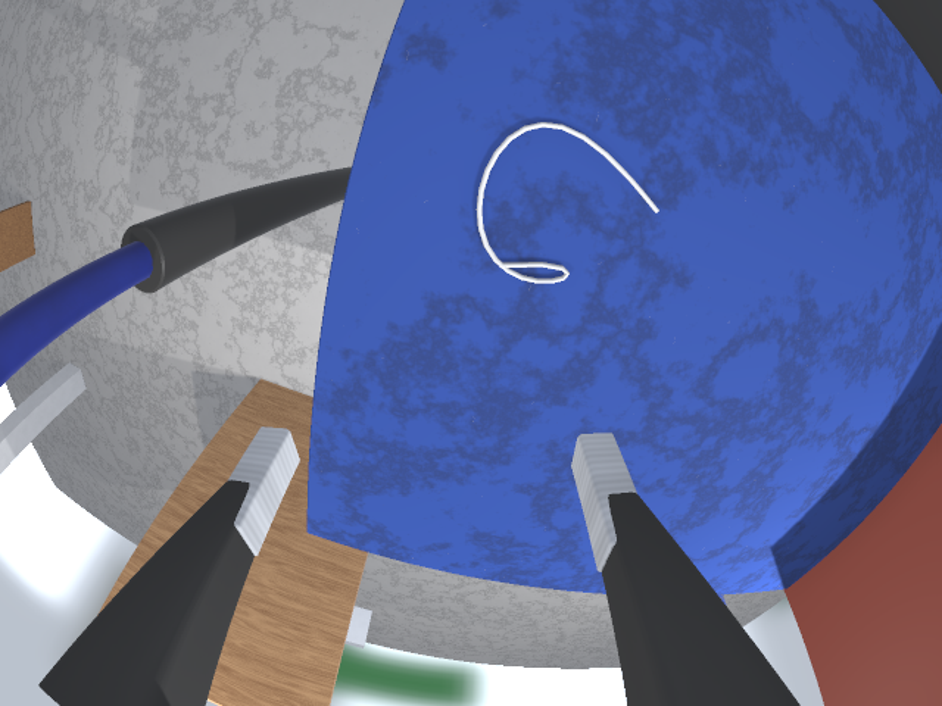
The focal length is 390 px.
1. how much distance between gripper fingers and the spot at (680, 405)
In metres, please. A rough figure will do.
0.43 metres
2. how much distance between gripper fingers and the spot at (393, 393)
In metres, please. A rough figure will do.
0.36 metres
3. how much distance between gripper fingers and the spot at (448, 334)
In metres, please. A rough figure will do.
0.31 metres
